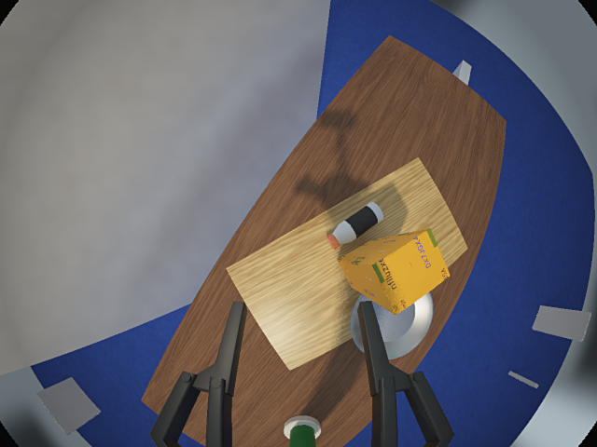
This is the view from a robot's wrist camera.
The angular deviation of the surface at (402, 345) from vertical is 60°.
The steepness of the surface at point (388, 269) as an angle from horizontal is 0°.
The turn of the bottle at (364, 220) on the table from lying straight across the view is 34°.
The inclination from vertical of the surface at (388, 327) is 90°.
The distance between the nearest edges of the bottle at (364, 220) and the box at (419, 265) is 0.02 m.
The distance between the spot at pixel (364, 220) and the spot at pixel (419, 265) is 0.20 m.
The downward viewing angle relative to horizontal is 82°.
